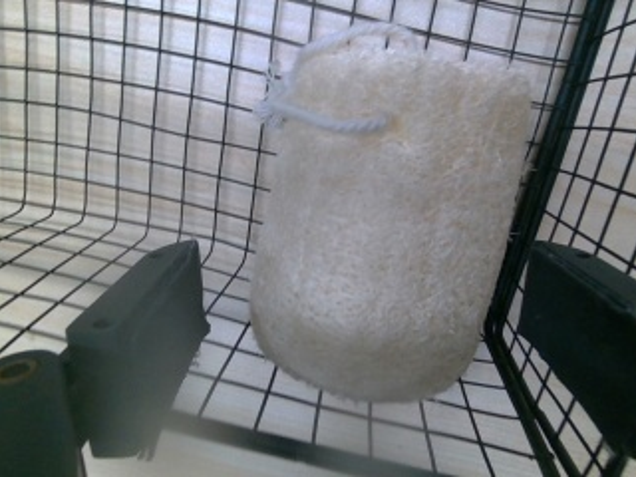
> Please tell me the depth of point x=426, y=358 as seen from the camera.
9.7 cm.
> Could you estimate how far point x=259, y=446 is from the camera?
9.1 cm.
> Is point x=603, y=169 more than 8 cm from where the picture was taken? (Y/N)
Y.
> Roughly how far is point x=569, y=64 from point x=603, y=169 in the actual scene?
3.6 cm.
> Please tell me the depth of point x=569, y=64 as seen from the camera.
12.9 cm.
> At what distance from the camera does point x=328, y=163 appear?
9.2 cm.
